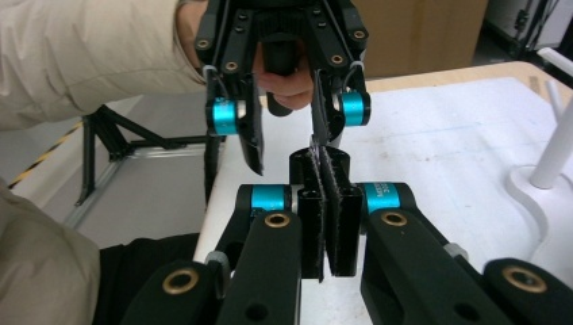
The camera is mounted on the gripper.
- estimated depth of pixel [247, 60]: 15.8 cm.
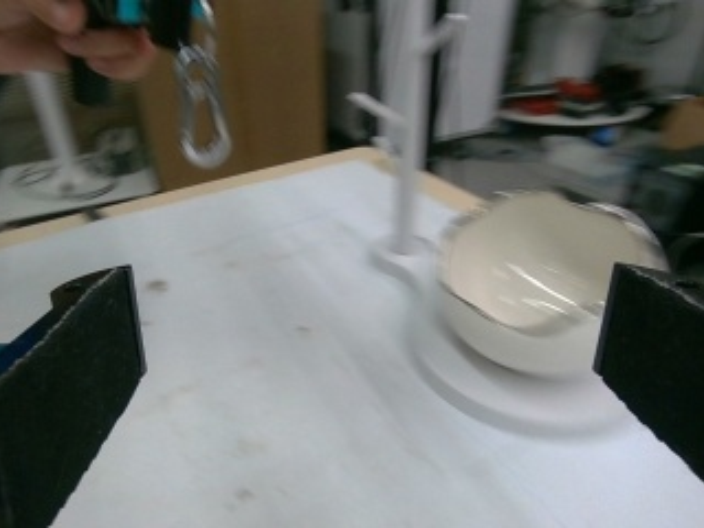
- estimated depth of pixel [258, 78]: 187.7 cm.
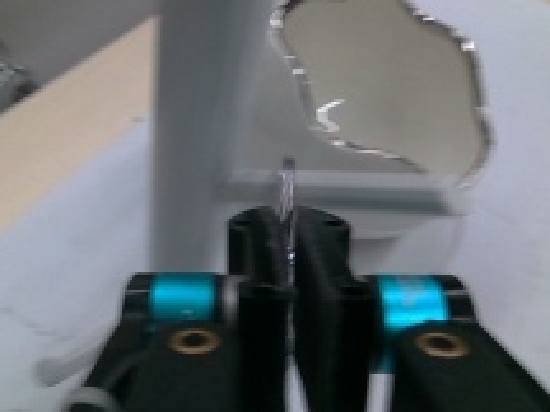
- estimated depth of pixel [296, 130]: 21.8 cm.
